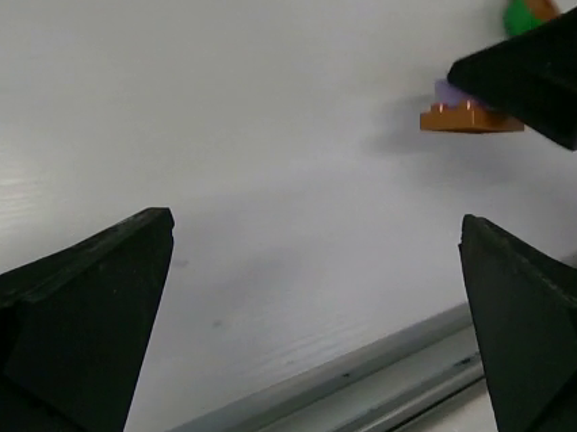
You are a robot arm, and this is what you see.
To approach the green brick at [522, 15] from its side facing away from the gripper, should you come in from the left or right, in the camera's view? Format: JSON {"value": "right"}
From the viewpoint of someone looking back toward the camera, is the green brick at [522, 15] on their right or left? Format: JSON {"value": "left"}
